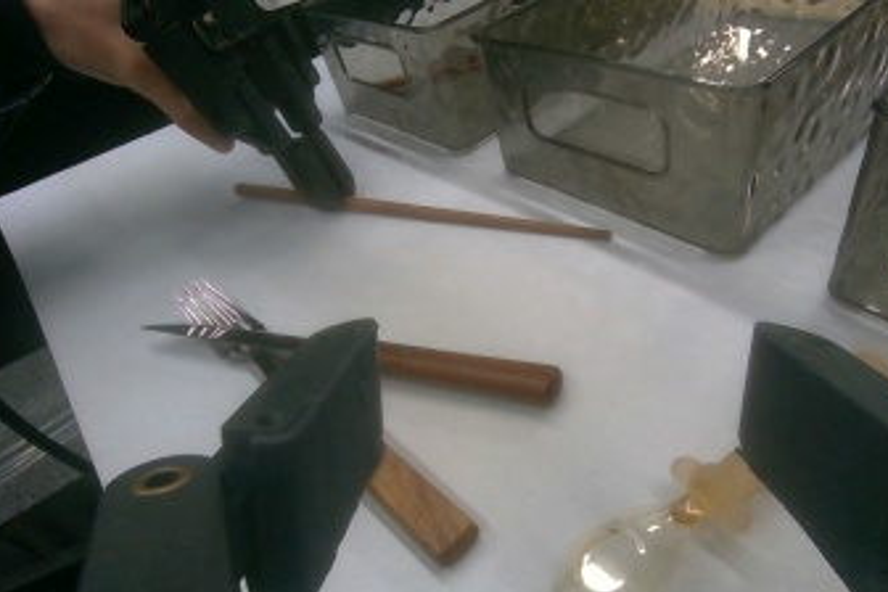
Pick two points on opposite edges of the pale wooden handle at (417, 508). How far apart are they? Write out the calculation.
Real size ≈ 1.5 cm
Edge pixels: (401, 524), (437, 489)
Apparent size = √((437 − 401)² + (524 − 489)²) = 50 px
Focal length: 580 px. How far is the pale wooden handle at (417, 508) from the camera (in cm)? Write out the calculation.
Distance from the camera = focal length × real size ÷ apparent size = 580 × 1.5 ÷ 50 = 17.4 cm
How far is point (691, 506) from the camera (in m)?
0.162
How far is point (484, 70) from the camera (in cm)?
28.9
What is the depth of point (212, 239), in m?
0.342
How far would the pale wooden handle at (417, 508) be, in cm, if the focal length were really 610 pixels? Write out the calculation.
Distance from the camera = focal length × real size ÷ apparent size = 610 × 1.5 ÷ 50 = 18.3 cm
